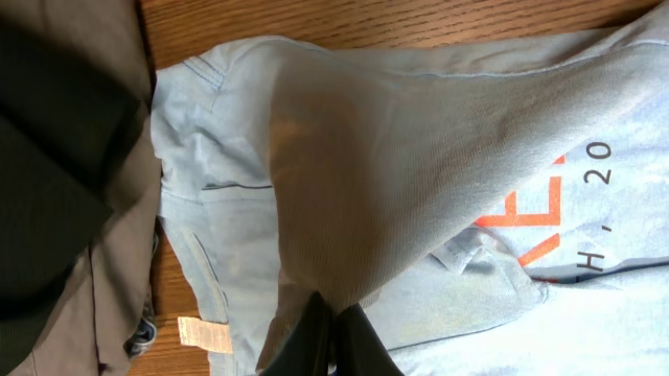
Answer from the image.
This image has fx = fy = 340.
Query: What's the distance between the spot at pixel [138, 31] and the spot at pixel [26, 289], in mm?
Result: approx 152 mm
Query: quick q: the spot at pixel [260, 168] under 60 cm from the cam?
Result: yes
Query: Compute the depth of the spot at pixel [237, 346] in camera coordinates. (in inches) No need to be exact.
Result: That's 10 in.
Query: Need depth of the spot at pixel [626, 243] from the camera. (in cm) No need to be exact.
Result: It's 21 cm away.
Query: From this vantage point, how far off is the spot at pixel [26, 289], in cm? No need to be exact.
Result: Around 16 cm.
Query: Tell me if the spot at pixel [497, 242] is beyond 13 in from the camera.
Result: no
